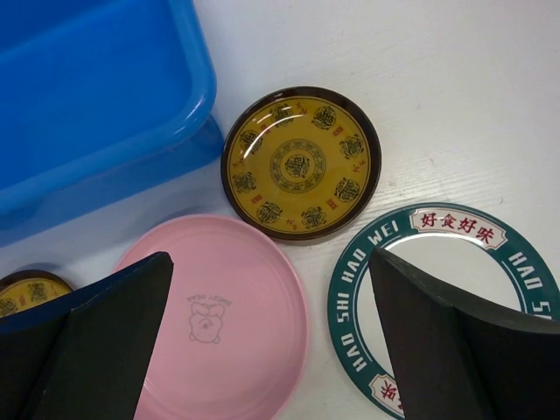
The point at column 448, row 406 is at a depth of 8.0 cm.
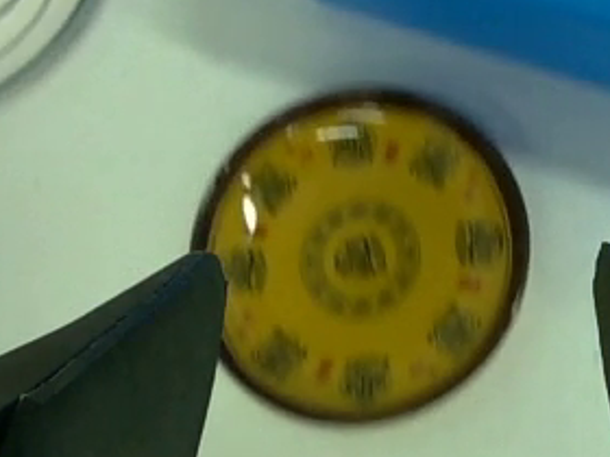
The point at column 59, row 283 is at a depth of 43.1 cm.
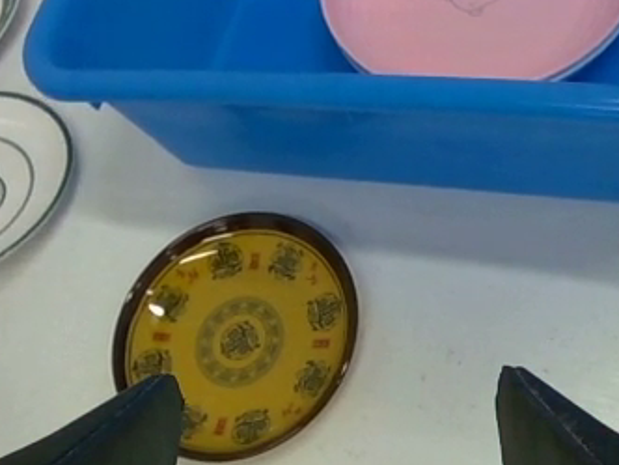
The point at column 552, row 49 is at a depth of 43.1 cm.
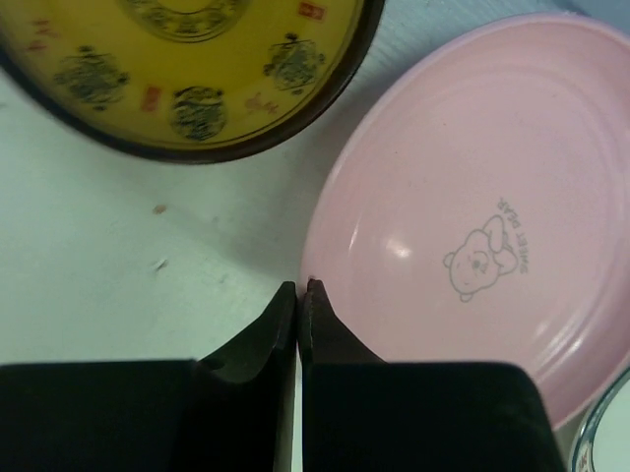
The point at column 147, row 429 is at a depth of 3.0 cm.
